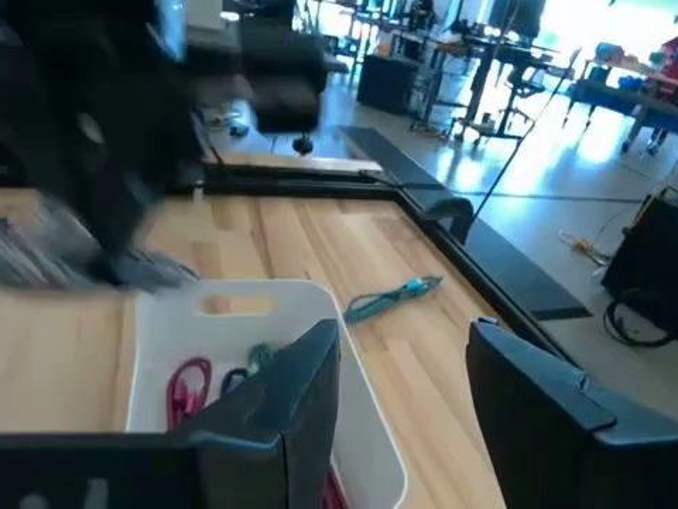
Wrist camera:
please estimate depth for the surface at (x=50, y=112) approximately 16 centimetres
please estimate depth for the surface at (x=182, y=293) approximately 34 centimetres
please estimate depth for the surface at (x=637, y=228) approximately 213 centimetres
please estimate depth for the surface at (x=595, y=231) approximately 306 centimetres
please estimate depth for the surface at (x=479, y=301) approximately 53 centimetres
